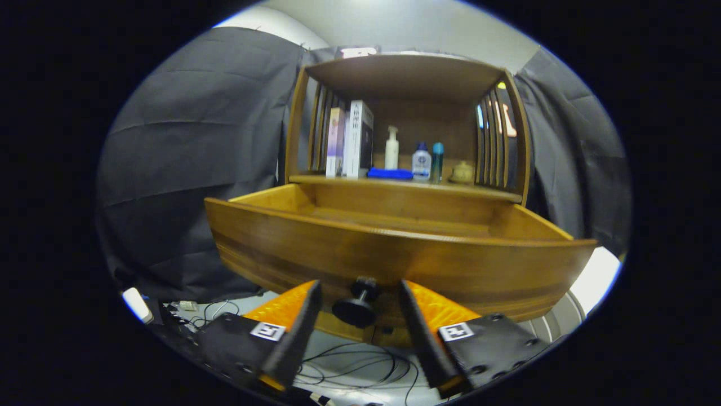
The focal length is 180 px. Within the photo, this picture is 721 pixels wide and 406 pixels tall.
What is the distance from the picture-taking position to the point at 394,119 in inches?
25.08

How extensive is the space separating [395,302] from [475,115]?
77.0 centimetres

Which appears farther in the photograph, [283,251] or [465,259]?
[283,251]

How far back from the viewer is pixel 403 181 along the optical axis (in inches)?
16.57

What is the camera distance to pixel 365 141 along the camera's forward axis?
0.540 m

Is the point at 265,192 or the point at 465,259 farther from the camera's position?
the point at 265,192

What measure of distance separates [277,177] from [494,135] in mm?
1005

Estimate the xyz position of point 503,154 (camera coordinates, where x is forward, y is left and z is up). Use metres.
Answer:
(0.360, -0.362, 0.169)

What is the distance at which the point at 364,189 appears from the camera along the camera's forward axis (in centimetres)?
46.6

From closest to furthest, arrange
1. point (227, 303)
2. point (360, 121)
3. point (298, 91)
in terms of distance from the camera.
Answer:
point (298, 91) → point (360, 121) → point (227, 303)

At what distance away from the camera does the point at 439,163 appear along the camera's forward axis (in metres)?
0.545

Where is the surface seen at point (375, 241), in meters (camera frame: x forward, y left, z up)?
(0.143, -0.008, -0.027)

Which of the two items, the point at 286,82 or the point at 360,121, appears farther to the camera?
the point at 286,82

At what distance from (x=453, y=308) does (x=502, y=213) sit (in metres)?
0.351

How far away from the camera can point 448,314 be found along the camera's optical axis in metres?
0.086

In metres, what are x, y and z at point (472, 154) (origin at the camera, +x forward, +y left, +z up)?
(0.585, -0.405, 0.245)

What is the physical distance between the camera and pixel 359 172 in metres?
0.524

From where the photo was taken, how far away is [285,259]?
183 millimetres

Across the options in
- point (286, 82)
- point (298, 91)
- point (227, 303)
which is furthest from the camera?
point (286, 82)

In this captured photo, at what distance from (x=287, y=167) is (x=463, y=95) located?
2.117 feet

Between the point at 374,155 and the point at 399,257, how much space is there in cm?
61.6

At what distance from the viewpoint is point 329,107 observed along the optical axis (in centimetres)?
52.2

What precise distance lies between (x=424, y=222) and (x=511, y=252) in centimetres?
33.4
